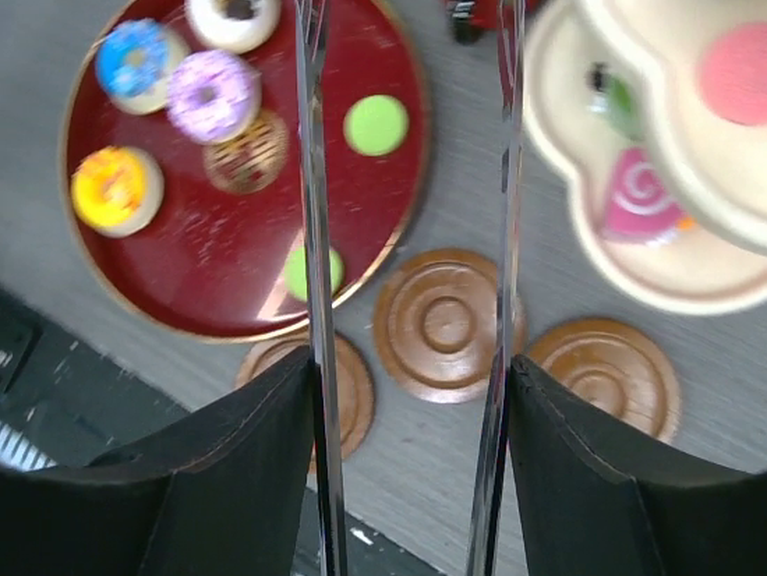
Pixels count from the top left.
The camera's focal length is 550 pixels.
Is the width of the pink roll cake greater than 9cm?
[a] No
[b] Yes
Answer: [a]
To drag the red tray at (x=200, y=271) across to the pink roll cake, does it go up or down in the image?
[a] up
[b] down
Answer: [a]
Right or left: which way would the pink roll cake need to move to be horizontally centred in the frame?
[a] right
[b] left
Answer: [a]
